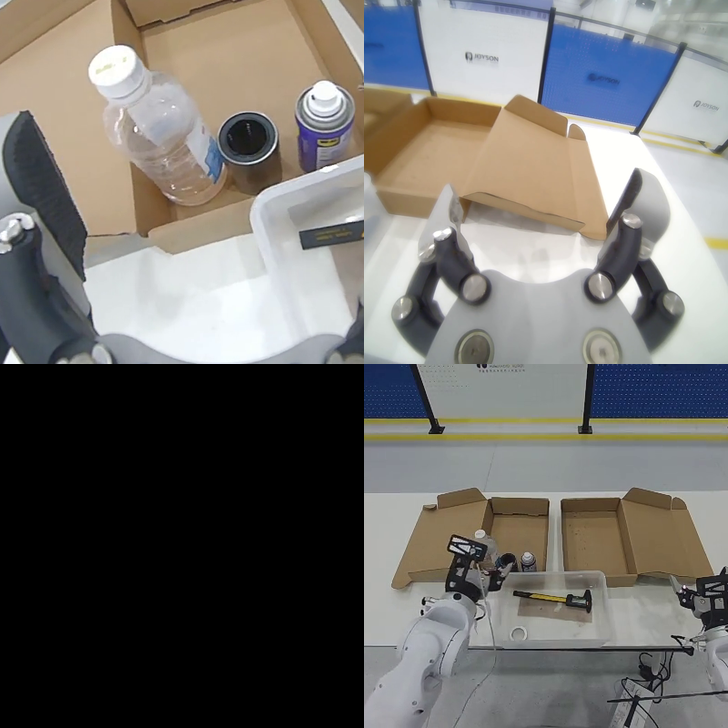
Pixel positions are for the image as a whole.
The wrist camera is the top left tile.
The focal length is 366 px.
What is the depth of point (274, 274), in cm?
22.1
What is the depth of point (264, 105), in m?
0.40
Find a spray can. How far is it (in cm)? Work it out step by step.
Pixel: (326, 130)
Edge pixels: (298, 128), (353, 124)
Span in the image = √((353 − 298)² + (128 − 124)²) = 55 px
True span ≈ 4.0 cm
Distance from the camera = focal length × true span ÷ span in the image = 366 × 4.0 ÷ 55 = 26.6 cm
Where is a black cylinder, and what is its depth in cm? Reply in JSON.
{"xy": [249, 150], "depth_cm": 31.8}
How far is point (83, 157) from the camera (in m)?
0.34
